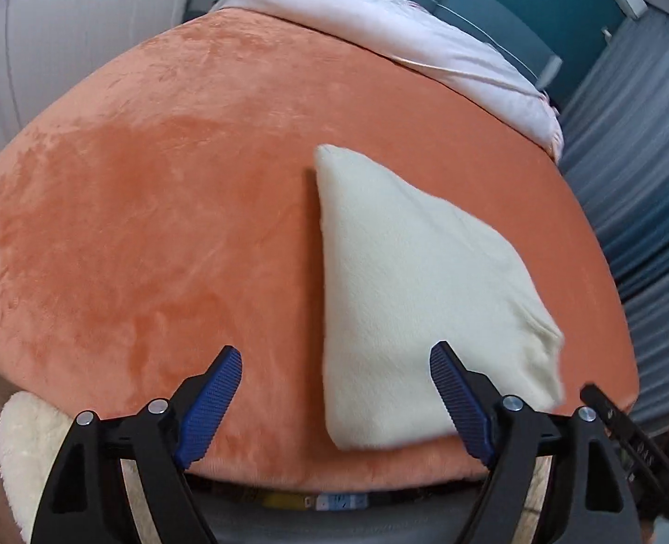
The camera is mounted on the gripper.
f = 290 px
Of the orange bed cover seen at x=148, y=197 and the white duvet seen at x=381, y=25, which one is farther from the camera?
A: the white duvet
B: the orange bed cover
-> A
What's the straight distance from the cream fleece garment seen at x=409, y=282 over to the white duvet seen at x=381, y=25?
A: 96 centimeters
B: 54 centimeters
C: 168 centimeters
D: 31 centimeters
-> A
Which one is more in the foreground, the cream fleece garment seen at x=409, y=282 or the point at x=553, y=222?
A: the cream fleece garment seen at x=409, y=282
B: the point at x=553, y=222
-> A
